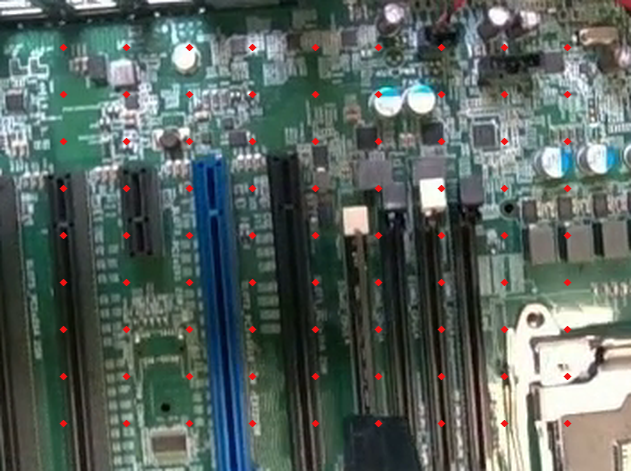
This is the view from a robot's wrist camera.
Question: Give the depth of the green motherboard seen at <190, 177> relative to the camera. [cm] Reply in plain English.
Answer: The green motherboard seen at <190, 177> sits about 20.0 centimetres away.

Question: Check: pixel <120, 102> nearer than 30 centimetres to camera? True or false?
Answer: True.

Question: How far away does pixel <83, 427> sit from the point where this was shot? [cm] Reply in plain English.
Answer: It's roughly 19.7 centimetres from the lens.

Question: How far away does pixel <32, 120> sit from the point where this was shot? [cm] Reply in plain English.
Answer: I'd say 19.8 centimetres.

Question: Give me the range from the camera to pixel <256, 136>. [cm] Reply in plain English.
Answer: 19.9 centimetres from the camera.

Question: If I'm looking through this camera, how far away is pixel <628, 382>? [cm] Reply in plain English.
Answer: Depth: 20.1 centimetres.

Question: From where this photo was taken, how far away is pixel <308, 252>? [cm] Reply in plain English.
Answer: The camera is 19.8 centimetres from pixel <308, 252>.

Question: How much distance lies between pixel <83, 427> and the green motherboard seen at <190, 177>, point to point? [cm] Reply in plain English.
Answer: Approximately 7.4 centimetres.

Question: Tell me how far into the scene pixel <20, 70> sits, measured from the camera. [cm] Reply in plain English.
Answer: Roughly 19.7 centimetres.

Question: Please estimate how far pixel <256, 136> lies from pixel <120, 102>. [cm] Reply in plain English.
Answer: Straight line: 4.0 centimetres.

